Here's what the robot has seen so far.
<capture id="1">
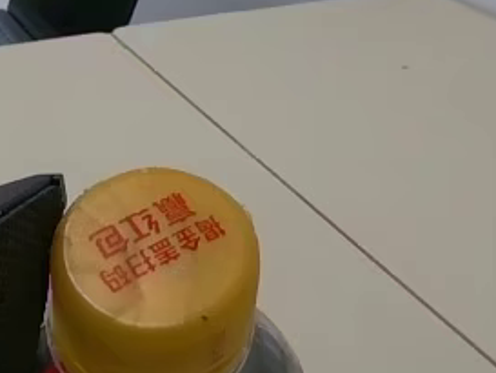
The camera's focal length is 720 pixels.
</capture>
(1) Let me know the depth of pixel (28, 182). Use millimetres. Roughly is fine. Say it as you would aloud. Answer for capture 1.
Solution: ninety-one millimetres
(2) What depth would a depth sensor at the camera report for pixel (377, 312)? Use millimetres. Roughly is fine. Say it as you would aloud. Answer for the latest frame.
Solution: three hundred twenty-nine millimetres
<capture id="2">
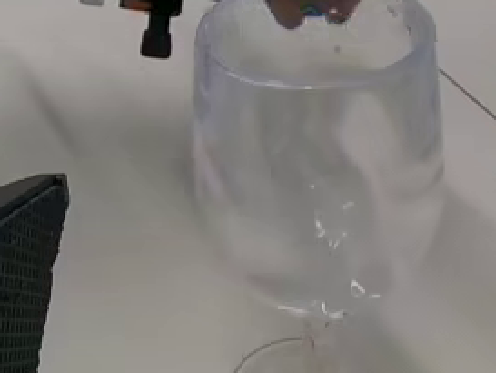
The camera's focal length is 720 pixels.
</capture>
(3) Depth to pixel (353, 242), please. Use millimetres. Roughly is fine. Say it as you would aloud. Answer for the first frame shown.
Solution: three hundred seventy millimetres
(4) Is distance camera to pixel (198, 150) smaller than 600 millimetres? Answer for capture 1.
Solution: yes
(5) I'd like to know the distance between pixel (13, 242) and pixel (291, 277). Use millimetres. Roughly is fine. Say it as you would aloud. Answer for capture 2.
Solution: one hundred eleven millimetres
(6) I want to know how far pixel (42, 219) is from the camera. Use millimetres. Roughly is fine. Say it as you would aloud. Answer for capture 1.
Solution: ninety-one millimetres
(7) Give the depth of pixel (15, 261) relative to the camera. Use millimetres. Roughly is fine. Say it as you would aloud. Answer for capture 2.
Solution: eighty-two millimetres
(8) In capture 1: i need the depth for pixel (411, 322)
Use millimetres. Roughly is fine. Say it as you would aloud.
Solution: three hundred twenty-five millimetres
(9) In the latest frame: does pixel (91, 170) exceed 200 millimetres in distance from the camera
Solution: yes
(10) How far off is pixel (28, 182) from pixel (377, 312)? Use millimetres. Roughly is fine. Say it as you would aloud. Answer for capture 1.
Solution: two hundred fifty-nine millimetres
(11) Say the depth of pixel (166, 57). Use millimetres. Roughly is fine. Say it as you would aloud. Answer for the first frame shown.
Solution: five hundred thirty-one millimetres
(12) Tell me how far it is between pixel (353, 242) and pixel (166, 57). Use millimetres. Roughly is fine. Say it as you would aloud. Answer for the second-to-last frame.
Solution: two hundred thirty-five millimetres
